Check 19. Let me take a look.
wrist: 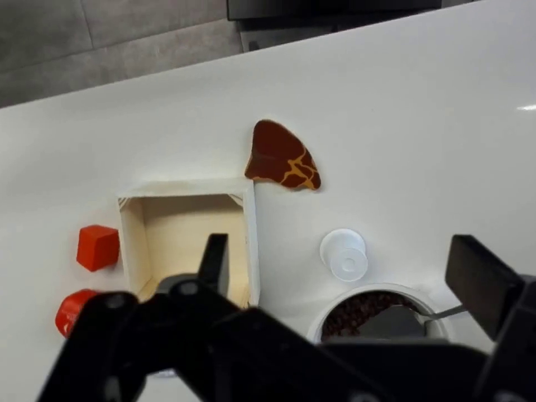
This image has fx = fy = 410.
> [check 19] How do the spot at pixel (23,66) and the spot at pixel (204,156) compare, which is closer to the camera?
Going with the spot at pixel (204,156).
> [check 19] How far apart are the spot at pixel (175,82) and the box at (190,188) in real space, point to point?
Approximately 11.7 cm.
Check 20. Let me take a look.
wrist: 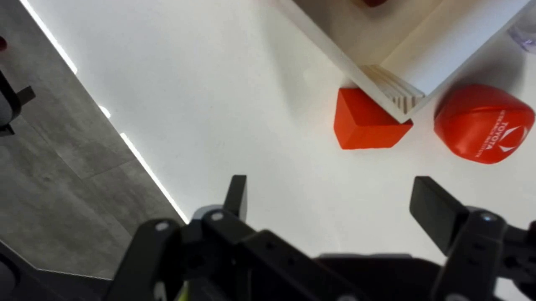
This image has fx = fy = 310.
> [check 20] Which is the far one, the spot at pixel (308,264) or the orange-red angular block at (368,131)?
The orange-red angular block at (368,131) is farther.
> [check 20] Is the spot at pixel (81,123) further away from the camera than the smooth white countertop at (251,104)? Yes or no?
yes
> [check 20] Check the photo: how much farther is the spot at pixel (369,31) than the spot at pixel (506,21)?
by 5.3 cm
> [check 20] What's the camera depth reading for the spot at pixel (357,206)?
Looks like 28.6 cm.
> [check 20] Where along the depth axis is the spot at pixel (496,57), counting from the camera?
Depth: 22.8 cm.
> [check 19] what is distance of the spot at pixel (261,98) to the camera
42.6 cm.
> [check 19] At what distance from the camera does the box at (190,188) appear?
Close to 40.3 cm.
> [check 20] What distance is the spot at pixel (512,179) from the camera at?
Close to 29.8 cm.
